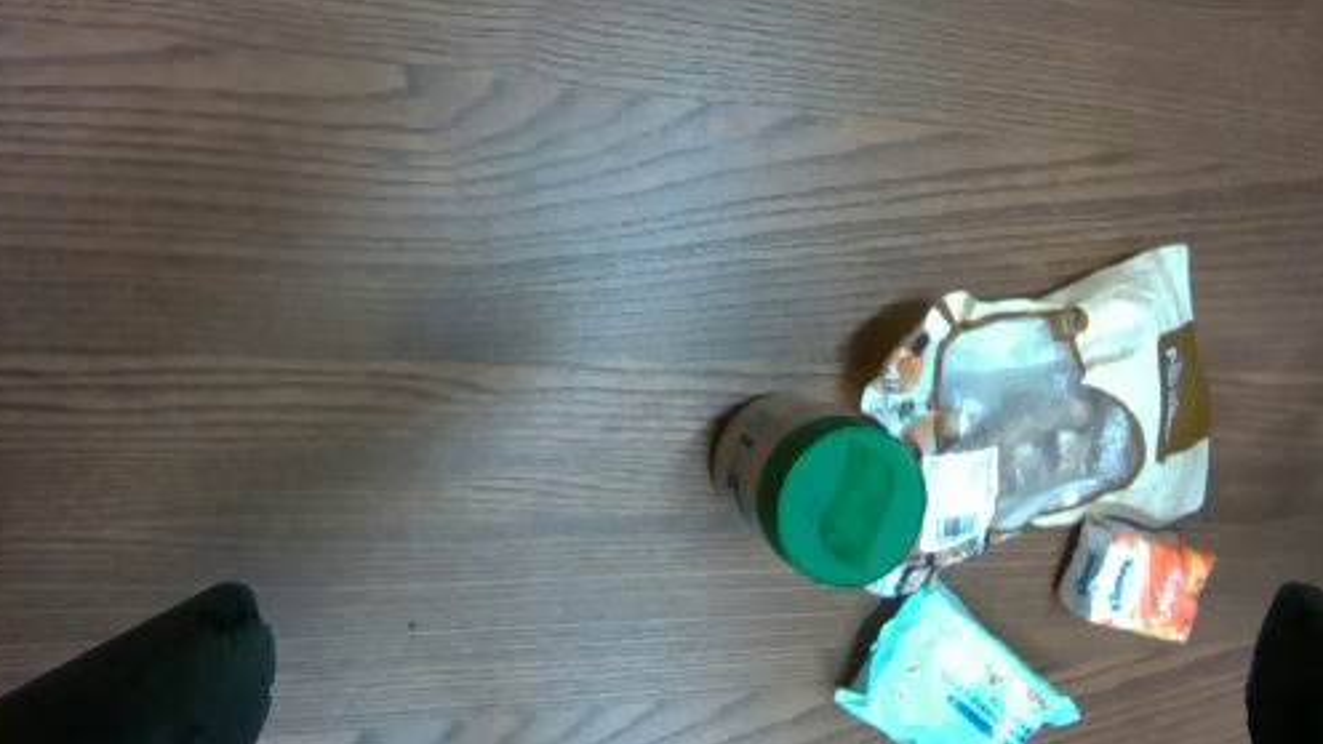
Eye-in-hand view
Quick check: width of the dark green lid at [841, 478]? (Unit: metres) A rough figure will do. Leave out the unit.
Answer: 0.07
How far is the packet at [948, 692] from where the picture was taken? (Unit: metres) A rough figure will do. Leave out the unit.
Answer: 0.44
